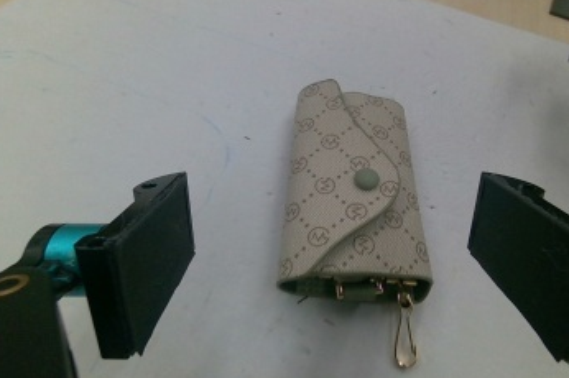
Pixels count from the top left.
**Sliding a ruler held flat across the picture from its top edge downward, which of the snap button located at (365, 178) or the beige monogrammed key pouch does the ruler reach first?**
The snap button.

**In a y-up frame laid over the photo, is the y component of the offset vector from the snap button located at (365, 178) toward the beige monogrammed key pouch positive or negative?**
Negative.

